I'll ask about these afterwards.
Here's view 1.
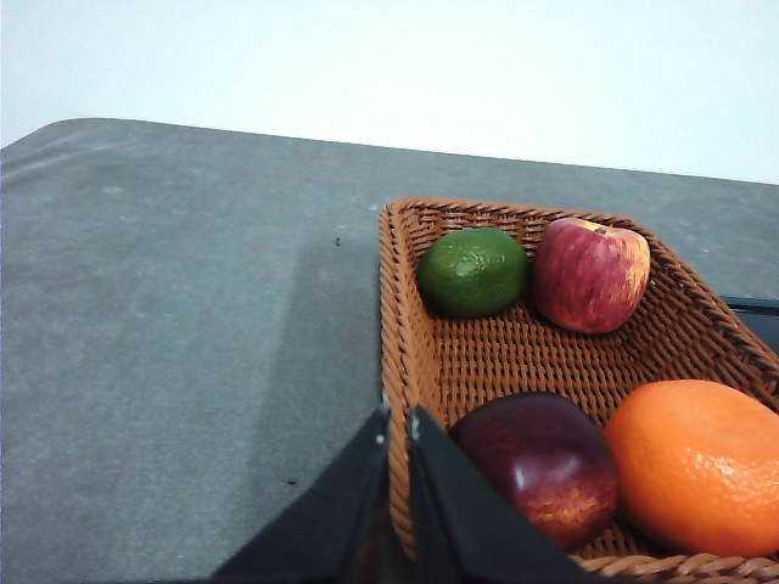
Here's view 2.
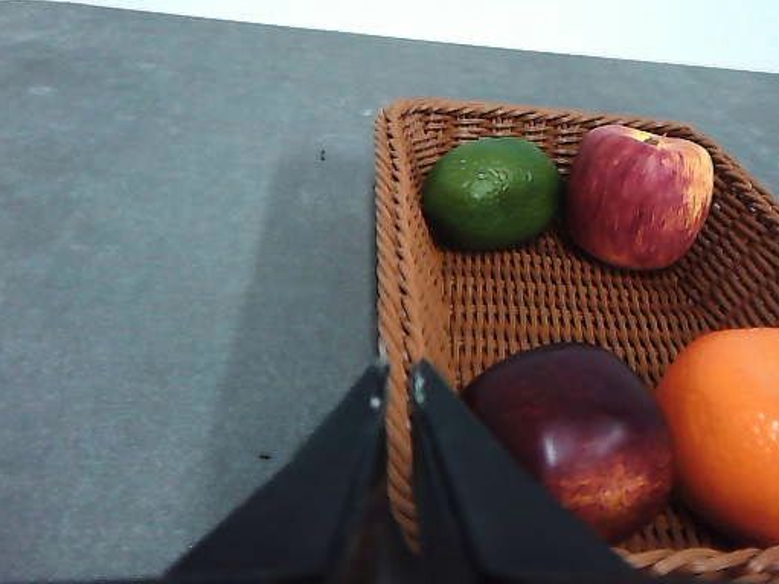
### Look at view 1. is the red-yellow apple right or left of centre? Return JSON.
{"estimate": "right"}

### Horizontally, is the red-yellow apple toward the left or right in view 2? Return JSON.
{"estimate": "right"}

